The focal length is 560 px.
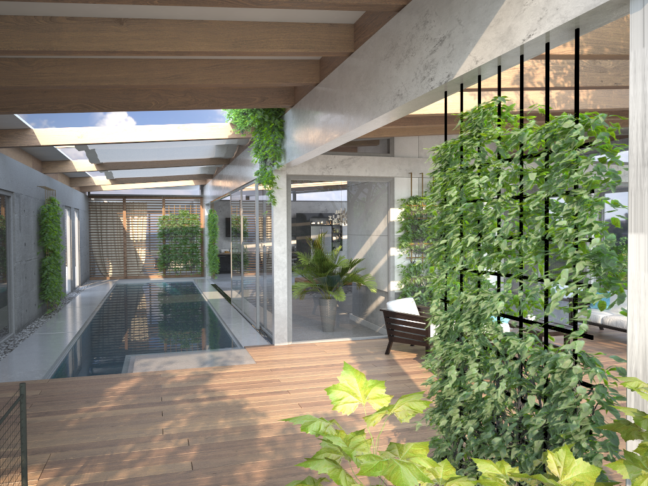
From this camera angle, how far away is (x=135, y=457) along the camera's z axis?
175 inches

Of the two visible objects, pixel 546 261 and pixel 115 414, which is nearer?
pixel 546 261

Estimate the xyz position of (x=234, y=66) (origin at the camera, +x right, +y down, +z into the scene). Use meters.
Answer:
(-0.95, -1.86, 5.93)

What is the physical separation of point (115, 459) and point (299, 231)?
4.95 m

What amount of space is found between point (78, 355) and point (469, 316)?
7025mm

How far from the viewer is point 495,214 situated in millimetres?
3138

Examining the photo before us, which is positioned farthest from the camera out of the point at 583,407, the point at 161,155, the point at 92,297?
the point at 92,297

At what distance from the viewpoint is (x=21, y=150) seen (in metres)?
10.8

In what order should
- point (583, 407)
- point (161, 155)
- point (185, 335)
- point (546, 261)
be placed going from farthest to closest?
point (161, 155), point (185, 335), point (546, 261), point (583, 407)

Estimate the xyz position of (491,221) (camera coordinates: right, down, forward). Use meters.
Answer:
(0.94, -0.12, 3.16)

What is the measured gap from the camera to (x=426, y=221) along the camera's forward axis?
151 inches

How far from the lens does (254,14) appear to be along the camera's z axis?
470 centimetres

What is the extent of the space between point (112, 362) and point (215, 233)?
1158 cm

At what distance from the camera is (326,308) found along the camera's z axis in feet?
29.5

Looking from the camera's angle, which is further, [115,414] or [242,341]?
[242,341]

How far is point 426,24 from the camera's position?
3710 millimetres

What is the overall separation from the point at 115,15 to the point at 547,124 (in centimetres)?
354

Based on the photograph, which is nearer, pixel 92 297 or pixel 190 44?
pixel 190 44

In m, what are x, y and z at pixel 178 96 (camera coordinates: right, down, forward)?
(-1.79, -1.80, 6.91)

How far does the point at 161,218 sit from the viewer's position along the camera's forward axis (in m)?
20.9

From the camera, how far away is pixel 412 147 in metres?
9.32

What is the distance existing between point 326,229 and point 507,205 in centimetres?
598

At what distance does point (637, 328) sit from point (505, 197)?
0.99m
